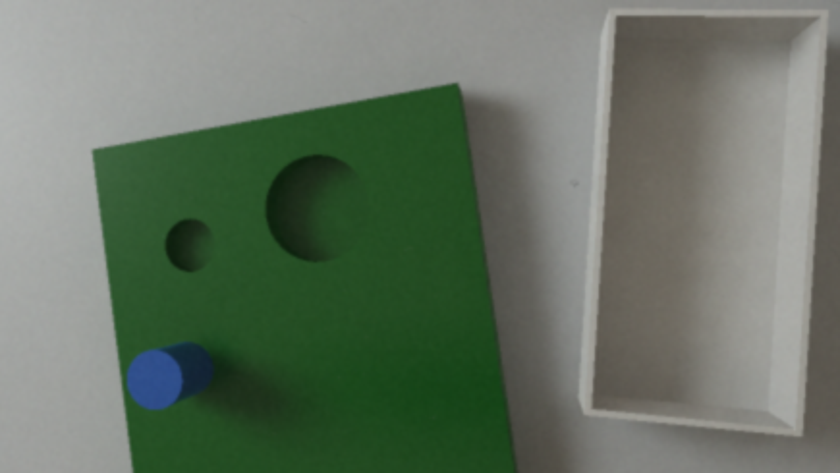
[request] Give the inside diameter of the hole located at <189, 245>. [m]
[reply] 0.018
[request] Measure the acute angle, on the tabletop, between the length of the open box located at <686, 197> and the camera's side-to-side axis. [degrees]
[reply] 86
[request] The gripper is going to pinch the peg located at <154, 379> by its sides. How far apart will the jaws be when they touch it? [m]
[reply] 0.018
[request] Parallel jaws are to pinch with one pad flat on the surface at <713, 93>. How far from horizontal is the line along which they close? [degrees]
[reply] 90
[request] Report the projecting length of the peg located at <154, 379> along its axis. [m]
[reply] 0.024
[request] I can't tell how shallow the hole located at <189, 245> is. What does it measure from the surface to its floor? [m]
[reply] 0.007
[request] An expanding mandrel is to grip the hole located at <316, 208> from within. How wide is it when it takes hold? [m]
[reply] 0.034
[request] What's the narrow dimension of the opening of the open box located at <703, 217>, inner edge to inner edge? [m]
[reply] 0.054
